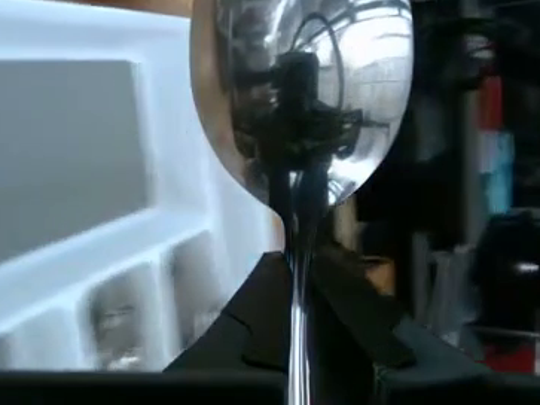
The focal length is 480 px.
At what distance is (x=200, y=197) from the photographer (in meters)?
0.313

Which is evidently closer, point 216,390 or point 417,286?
point 216,390

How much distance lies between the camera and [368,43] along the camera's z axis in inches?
3.76

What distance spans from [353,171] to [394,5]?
0.034m

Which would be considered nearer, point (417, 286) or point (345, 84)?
point (345, 84)

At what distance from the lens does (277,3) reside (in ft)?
0.294

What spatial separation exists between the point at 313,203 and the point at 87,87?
0.212 m

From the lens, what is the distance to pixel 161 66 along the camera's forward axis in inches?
11.83

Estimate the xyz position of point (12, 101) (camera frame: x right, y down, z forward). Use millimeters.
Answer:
(-126, -49, 226)

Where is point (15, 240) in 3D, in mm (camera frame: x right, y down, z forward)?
(-125, 19, 229)

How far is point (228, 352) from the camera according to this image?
0.062 metres

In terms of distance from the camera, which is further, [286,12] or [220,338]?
[286,12]

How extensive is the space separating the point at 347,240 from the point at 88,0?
0.450 metres

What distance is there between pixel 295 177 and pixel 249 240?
28.1 cm

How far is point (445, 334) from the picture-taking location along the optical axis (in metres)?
0.942

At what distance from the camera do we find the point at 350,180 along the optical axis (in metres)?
0.101

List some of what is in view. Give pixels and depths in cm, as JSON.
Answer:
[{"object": "spoon bowl", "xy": [299, 61], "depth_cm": 9.2}]

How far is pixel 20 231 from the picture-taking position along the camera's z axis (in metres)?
0.231
